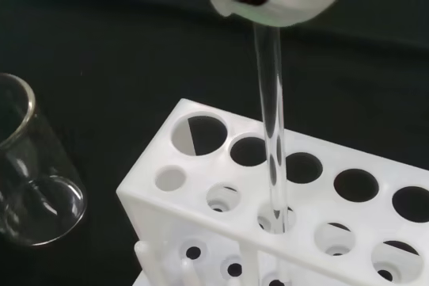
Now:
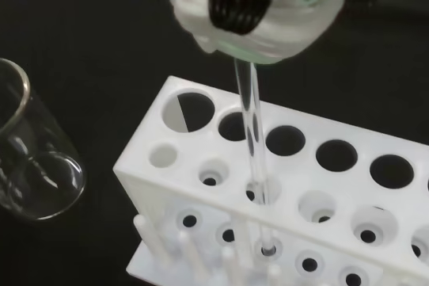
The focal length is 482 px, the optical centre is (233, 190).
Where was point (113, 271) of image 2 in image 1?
out of view
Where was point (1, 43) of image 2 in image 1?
[10, 68]
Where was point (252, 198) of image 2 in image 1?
[264, 227]
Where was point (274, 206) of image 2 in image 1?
[288, 235]
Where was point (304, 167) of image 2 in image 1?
[321, 196]
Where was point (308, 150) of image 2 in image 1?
[325, 179]
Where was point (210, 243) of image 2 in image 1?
[215, 277]
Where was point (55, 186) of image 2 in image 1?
[55, 213]
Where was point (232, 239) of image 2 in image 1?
[238, 273]
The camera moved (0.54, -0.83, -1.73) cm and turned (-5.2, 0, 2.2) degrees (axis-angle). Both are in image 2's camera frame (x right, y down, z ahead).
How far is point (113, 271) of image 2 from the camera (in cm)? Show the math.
Match in image 1: out of view, so can't triangulate
Estimated depth ≈ 33.4 cm
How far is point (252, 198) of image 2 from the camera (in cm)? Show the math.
Match in image 1: (264, 227)
Lens distortion: small
Without the rotation = (264, 227) rotated by (5.2, 0, -2.2) degrees = (264, 182)
Parallax in y = 182 − 198 = -16 px
Pixels from centre = 182 − 190 = -8 px
Depth = (focal length × move down − pixels from centre × move ahead) / parallax = (482 × (-0.83) − (-8) × (-1.73)) / (-16) = (-400.06 − 13.84) / (-16) = -413.9 / (-16) = 25.9 cm
